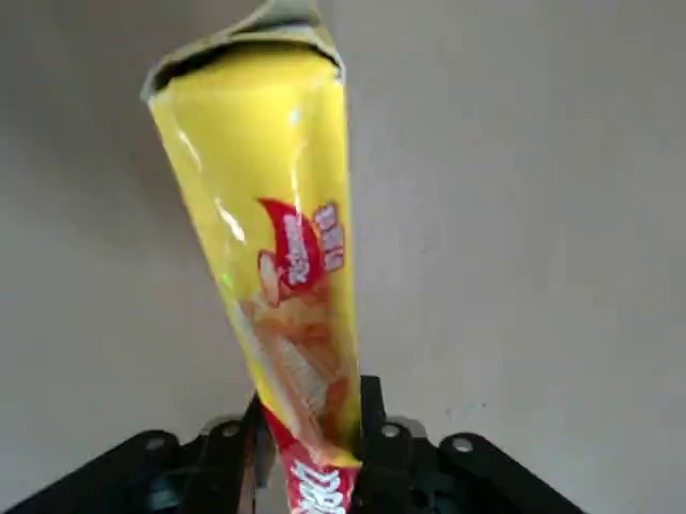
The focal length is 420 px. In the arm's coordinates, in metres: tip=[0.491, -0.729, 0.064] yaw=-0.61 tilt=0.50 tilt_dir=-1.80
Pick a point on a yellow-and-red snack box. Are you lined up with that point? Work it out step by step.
Yellow-and-red snack box: pixel (304, 257)
Spot straight below the gripper: (322, 397)
Offset right in the image ≈ -0.005 m
Offset up in the image ≈ 0.086 m
Image right, in the arm's axes = (cos(yaw), sin(yaw)) = (cos(-0.61), sin(-0.61)) = (0.820, -0.573)
Image up, in the arm's axes = (-sin(yaw), cos(yaw)) = (0.573, 0.820)
Move = offset right × image right + offset up × image up = -0.005 × (0.820, -0.573) + 0.086 × (0.573, 0.820) = (0.045, 0.073) m
Target = tip + move = (0.491, -0.729) + (0.045, 0.073) = (0.536, -0.656) m
Length of the move = √(0.045² + 0.073²) = 0.086 m
Lined up (within 0.02 m)? 0.086 ≥ 0.02, so no
